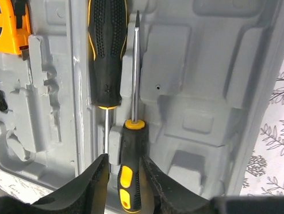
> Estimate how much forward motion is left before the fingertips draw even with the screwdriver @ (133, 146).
0.7 inches
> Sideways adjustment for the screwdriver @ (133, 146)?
right by 0.3 inches
